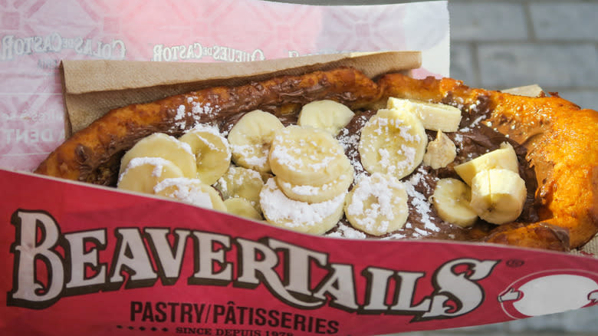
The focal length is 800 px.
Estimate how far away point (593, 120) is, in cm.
32.1
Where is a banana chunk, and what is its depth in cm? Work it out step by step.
Position in the image: (300, 211)
Edge pixels: (260, 202), (340, 219)
Apparent size = √((340 - 260)² + (219 - 202)²) = 82 px
True size ≈ 3.0 cm
Distance = focal length · true size / apparent size = 800 · 3.0 / 82 = 29.3 cm
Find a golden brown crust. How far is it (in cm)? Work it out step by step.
Position in the image: (349, 87)
Edge pixels: (66, 141), (595, 156)
Apparent size = √((595 - 66)² + (156 - 141)²) = 529 px
True size ≈ 21.0 cm
Distance = focal length · true size / apparent size = 800 · 21.0 / 529 = 31.8 cm
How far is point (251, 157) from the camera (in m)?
0.319
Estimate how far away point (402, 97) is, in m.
0.348
